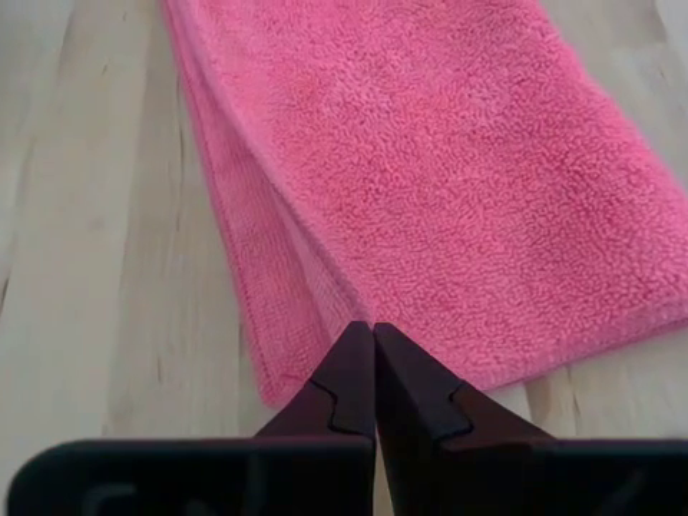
Measured in 3D, the distance from the surface at (0, 311) to the surface at (393, 475) is 163 millimetres.
From the viewpoint of this photo, the surface at (393, 475) is 84 millimetres away.
The depth offset of the surface at (635, 68) relative to the surface at (457, 254) is 30 millimetres.
